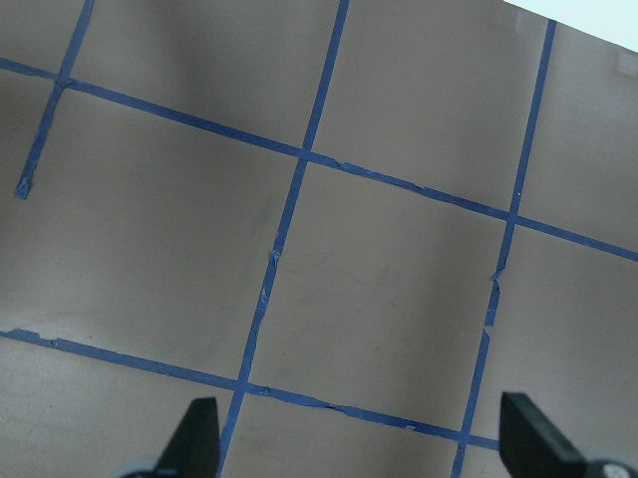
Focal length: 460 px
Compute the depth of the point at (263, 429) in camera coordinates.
~45.1 centimetres
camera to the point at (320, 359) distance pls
~46.4 centimetres
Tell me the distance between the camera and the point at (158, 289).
~44.4 centimetres
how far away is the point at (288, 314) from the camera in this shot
~46.2 centimetres
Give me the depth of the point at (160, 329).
~44.2 centimetres
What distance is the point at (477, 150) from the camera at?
~50.7 centimetres
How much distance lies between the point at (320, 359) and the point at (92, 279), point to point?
~23.3 centimetres
